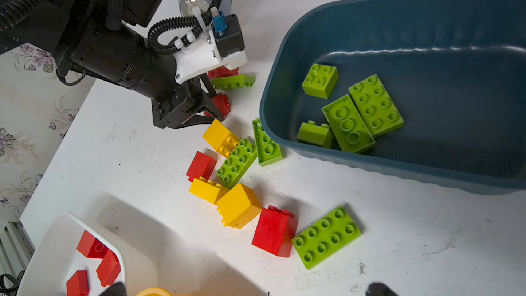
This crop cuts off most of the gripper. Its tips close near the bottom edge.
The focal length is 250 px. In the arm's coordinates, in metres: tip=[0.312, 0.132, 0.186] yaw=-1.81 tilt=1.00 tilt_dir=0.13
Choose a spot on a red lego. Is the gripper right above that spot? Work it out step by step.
Red lego: at (275, 232)
Spot straight below the gripper: (333, 284)
Gap right in the image ≈ -0.045 m
Gap up in the image ≈ 0.045 m
Image right, in the arm's axes = (cos(yaw), sin(yaw)) = (cos(-1.81), sin(-1.81)) = (-0.237, -0.972)
Image up, in the arm's axes = (-sin(yaw), cos(yaw)) = (0.972, -0.237)
Move = gap right × image right + gap up × image up = -0.045 × (-0.237, -0.972) + 0.045 × (0.972, -0.237) = (0.054, 0.033) m
Goal = tip + move = (0.312, 0.132) + (0.054, 0.033) = (0.366, 0.165) m
Length of the move = √(0.054² + 0.033²) = 0.063 m
Lined up (within 0.02 m)? 0.063 ≥ 0.02, so no
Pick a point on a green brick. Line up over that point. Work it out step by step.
Green brick: at (333, 232)
Spot straight below the gripper: (333, 284)
Gap right in the image ≈ 0.008 m
Gap up in the image ≈ 0.043 m
Image right, in the arm's axes = (cos(yaw), sin(yaw)) = (cos(-1.81), sin(-1.81)) = (-0.237, -0.972)
Image up, in the arm's axes = (-sin(yaw), cos(yaw)) = (0.972, -0.237)
Move = gap right × image right + gap up × image up = 0.008 × (-0.237, -0.972) + 0.043 × (0.972, -0.237) = (0.040, -0.018) m
Goal = tip + move = (0.312, 0.132) + (0.040, -0.018) = (0.352, 0.114) m
Length of the move = √(0.040² + (-0.018)²) = 0.044 m
Already lined up (within 0.02 m)? 0.044 ≥ 0.02, so no
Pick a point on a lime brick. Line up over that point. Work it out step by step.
Lime brick: at (353, 136)
Spot straight below the gripper: (333, 284)
Gap right in the image ≈ 0.044 m
Gap up in the image ≈ 0.133 m
Image right, in the arm's axes = (cos(yaw), sin(yaw)) = (cos(-1.81), sin(-1.81)) = (-0.237, -0.972)
Image up, in the arm's axes = (-sin(yaw), cos(yaw)) = (0.972, -0.237)
Move = gap right × image right + gap up × image up = 0.044 × (-0.237, -0.972) + 0.133 × (0.972, -0.237) = (0.119, -0.074) m
Goal = tip + move = (0.312, 0.132) + (0.119, -0.074) = (0.431, 0.058) m
Length of the move = √(0.119² + (-0.074)²) = 0.140 m
Already lined up (within 0.02 m)? 0.140 ≥ 0.02, so no
